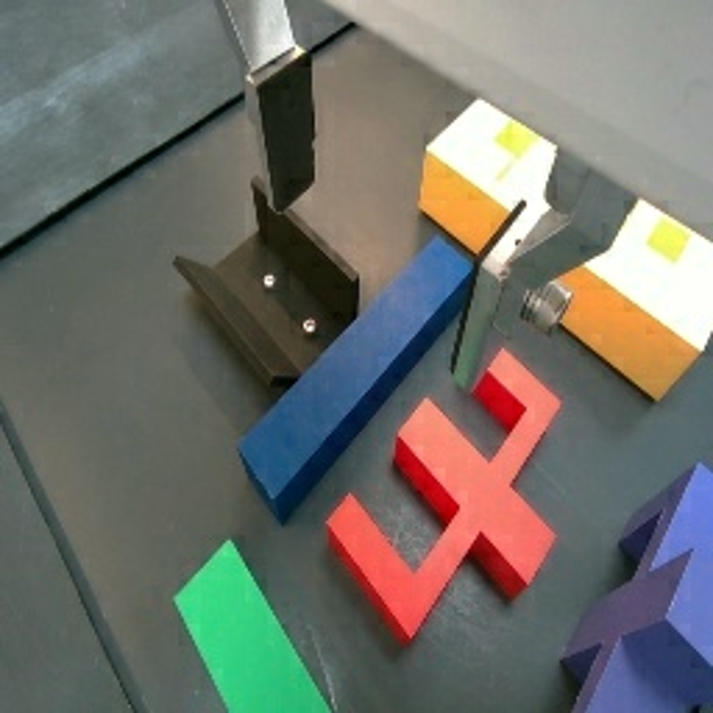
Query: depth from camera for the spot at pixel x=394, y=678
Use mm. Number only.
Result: 250
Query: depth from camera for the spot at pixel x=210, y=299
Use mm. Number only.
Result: 320
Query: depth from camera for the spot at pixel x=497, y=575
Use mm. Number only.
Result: 267
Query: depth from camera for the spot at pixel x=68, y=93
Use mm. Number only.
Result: 464
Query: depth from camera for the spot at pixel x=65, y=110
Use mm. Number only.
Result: 450
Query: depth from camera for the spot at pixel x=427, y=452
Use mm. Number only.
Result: 278
